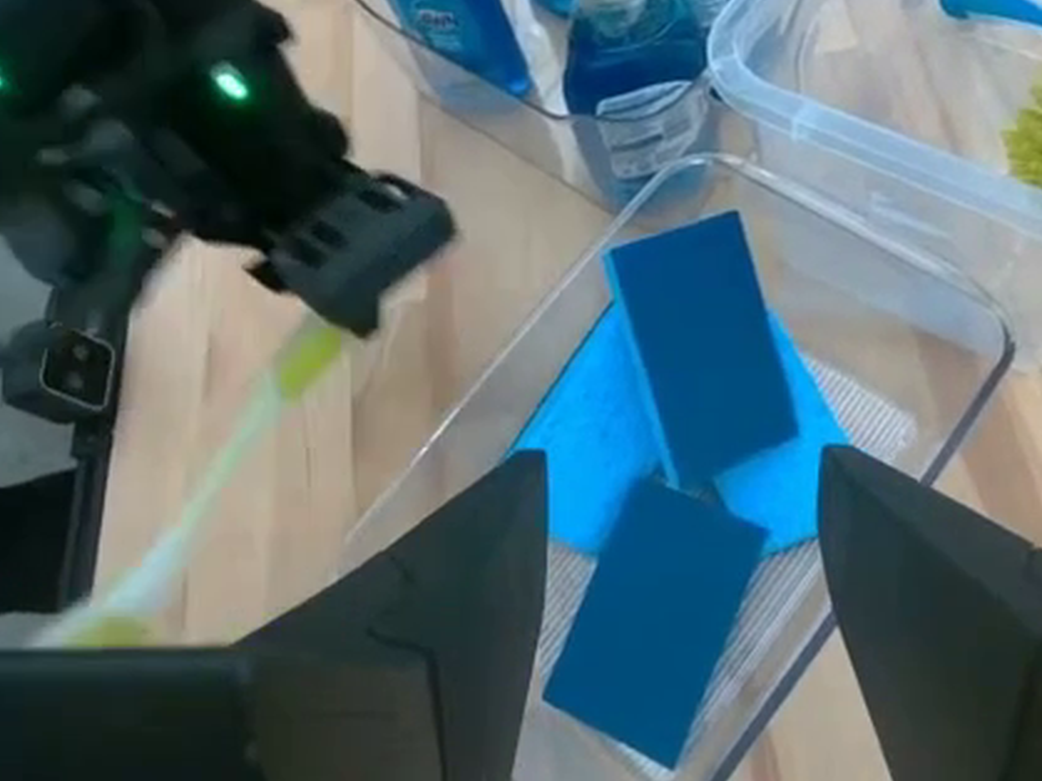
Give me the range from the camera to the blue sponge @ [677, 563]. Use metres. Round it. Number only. 0.35
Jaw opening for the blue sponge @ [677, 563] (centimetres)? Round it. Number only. 6
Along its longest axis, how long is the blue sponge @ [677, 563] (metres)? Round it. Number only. 0.10
